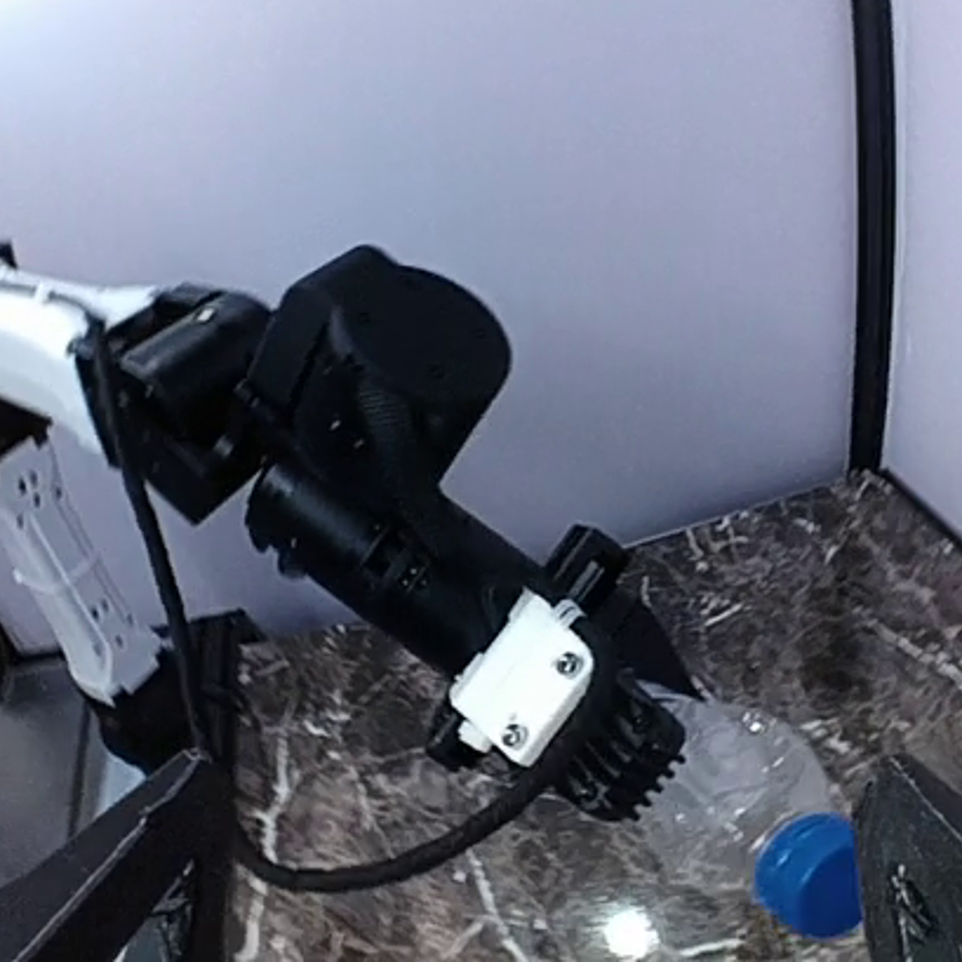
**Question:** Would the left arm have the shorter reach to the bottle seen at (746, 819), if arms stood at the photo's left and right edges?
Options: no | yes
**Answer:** no

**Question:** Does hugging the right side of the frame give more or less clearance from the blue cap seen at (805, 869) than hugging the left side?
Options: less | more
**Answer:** less

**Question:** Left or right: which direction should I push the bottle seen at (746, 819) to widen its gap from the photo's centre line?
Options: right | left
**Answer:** right

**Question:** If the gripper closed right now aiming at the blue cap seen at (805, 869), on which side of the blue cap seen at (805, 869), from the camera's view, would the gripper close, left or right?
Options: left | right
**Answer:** left

